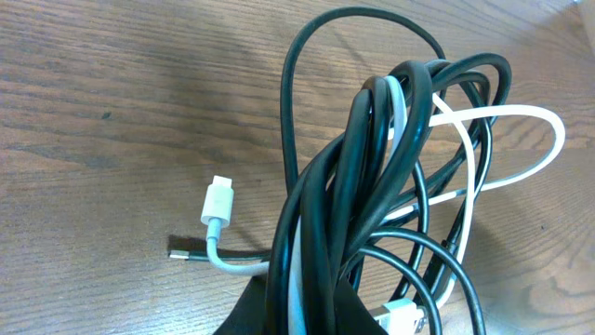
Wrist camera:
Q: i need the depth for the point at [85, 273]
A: 197 mm
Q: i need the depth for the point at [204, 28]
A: 272 mm
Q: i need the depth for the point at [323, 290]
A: 68 mm
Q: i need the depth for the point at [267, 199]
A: 262 mm
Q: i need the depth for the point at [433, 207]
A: 345 mm
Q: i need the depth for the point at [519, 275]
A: 385 mm
